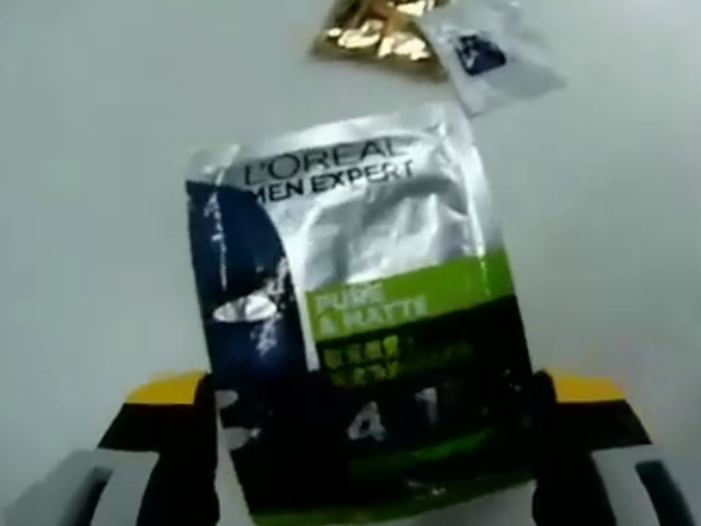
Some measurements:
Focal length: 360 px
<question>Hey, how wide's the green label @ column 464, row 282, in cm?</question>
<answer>1.8 cm</answer>
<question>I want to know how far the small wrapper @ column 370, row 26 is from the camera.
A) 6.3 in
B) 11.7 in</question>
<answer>A</answer>
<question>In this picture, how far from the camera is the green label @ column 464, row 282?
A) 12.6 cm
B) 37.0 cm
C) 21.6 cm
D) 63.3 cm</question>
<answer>A</answer>
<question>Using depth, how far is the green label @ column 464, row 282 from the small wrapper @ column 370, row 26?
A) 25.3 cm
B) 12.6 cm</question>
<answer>B</answer>
